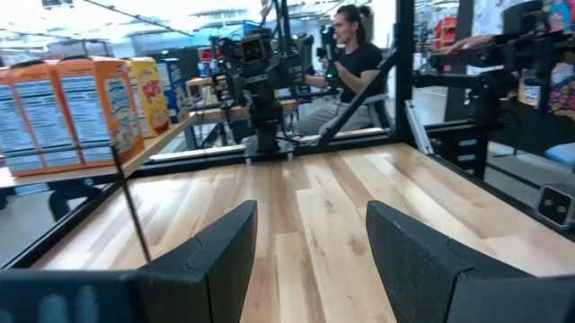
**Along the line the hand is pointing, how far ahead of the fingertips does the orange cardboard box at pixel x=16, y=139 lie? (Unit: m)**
0.219

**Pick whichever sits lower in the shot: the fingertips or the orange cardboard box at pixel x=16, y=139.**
the fingertips

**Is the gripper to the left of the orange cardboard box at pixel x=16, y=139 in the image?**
no

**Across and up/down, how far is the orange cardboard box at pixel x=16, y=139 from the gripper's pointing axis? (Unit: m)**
left 0.321 and down 0.030

